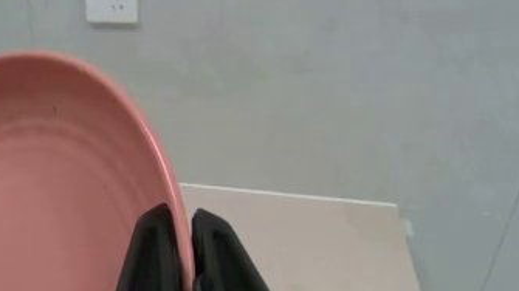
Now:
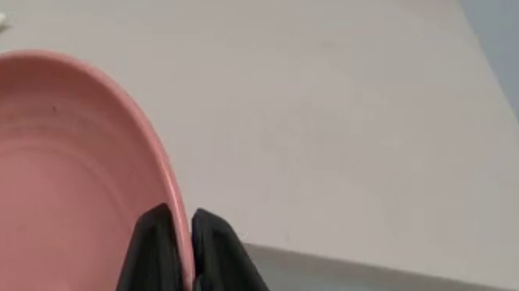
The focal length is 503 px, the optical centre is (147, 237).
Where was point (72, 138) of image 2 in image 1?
moved
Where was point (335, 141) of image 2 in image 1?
out of view
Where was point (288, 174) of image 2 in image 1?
out of view
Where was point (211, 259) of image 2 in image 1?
on the gripper
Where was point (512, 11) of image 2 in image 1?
[456, 219]
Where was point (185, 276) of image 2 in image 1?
on the gripper
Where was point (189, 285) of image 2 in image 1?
on the gripper
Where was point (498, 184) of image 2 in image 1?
out of view
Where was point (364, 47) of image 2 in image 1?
out of view
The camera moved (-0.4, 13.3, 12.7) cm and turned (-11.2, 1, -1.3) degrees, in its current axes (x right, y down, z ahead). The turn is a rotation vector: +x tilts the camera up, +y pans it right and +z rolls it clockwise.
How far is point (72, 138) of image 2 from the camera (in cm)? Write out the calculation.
Same point in image 1: it moved, so can't triangulate
Depth by eye ≈ 15.6 cm
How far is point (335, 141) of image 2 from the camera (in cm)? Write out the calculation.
Same point in image 1: out of view, so can't triangulate
Depth by eye ≈ 33.4 cm
